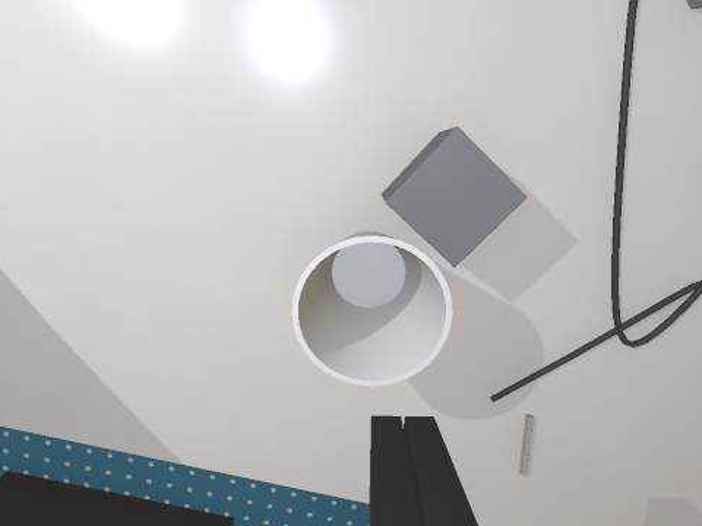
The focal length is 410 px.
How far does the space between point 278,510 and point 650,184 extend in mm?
1193

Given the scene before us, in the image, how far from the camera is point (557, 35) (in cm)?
23.9

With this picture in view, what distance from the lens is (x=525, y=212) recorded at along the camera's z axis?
0.869ft

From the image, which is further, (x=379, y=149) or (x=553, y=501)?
(x=553, y=501)

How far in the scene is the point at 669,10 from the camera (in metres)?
0.235

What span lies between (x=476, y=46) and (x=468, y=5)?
2.2 cm

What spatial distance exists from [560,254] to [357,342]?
0.146 metres

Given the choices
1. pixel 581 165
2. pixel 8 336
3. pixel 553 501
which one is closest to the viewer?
pixel 581 165

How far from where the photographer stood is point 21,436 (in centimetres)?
108.7

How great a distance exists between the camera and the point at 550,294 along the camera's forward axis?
0.278 metres

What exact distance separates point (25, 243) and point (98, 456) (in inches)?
42.31

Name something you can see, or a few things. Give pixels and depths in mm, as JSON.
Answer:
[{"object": "cup", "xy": [372, 310], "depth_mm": 275}, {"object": "block", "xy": [452, 195], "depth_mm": 213}]

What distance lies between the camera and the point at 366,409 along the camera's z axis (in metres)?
0.303

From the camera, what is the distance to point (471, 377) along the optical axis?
11.61 inches

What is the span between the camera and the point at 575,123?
0.251m

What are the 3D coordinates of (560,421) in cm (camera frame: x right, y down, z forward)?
(15.3, 11.5, 30.2)

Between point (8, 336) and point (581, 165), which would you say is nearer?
point (581, 165)

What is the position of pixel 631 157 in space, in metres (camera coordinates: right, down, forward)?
(0.172, -0.065, 0.255)
